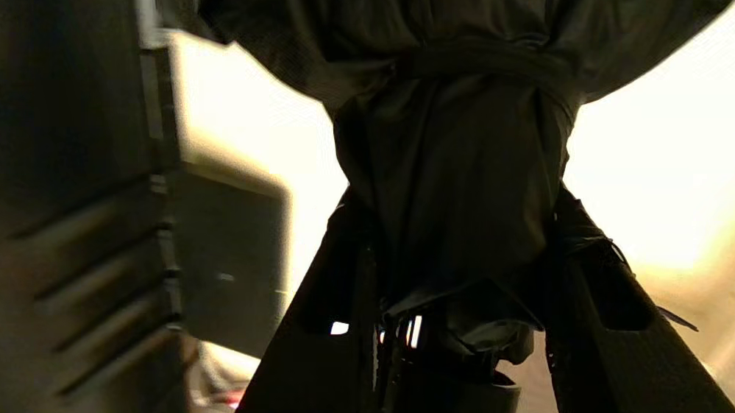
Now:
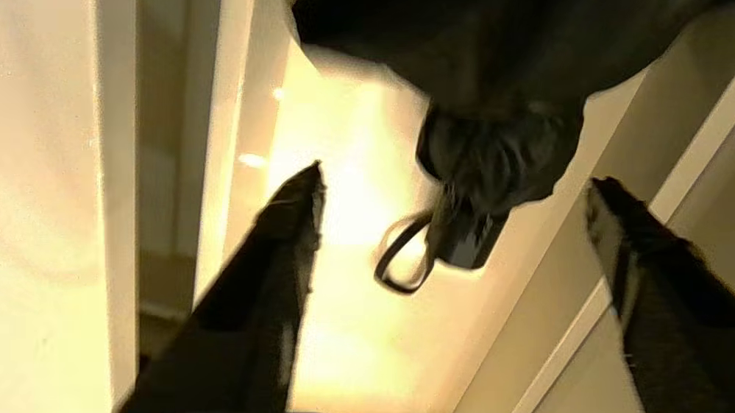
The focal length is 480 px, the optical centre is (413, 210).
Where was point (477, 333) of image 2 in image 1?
out of view
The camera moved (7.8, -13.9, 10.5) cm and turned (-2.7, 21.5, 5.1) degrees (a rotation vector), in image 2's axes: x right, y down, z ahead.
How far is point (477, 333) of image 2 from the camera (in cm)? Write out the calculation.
Match in image 1: out of view, so can't triangulate
Depth by eye ≈ 31.5 cm
